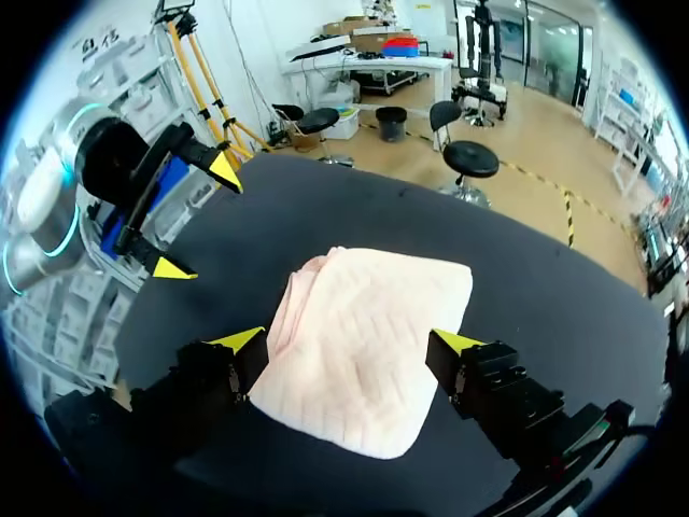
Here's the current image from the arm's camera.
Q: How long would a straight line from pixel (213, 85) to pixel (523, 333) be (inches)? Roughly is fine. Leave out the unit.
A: 87
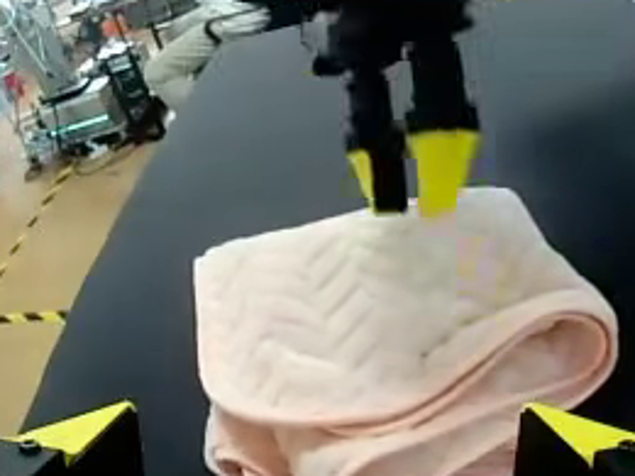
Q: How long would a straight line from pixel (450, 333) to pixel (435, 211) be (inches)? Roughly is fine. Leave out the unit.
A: 2
